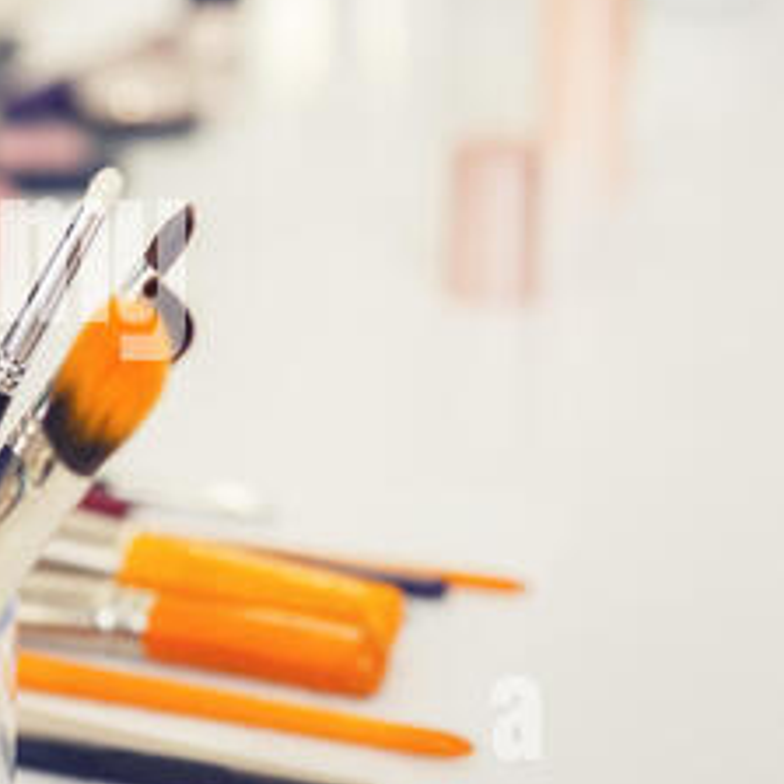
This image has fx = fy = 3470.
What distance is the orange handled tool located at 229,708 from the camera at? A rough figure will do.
34 inches
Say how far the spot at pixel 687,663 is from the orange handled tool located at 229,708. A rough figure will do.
5 inches
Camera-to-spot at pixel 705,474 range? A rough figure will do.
40 inches
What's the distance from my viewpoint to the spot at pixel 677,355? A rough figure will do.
44 inches
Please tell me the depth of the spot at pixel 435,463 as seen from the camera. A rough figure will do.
41 inches
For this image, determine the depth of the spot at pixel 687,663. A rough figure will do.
36 inches
